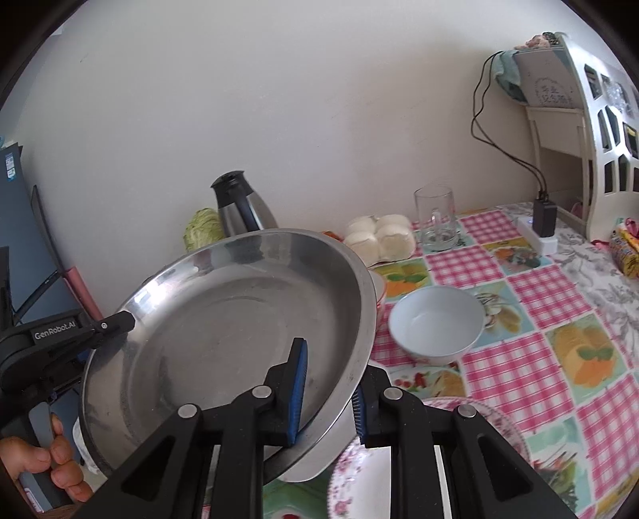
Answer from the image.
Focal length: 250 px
the spot at (522, 183) camera distance: 0.499m
the spot at (171, 397) depth (from camera): 0.142m
the spot at (481, 365) depth: 0.232m
the spot at (368, 312) depth from viewpoint: 0.112m
